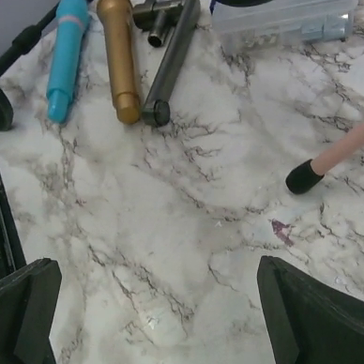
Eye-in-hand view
- What advance is still needed to bring the fingertips level with the black L-shaped bracket near 169,48? (in millimetres)
- 330 mm from the fingertips.
- Estimate the straight-line distance from the gripper tips to the gold microphone near 117,52. (in millimetres)
- Close to 353 mm.
- Verify: TCP axis passes within 30 mm of the black L-shaped bracket near 169,48.
- no
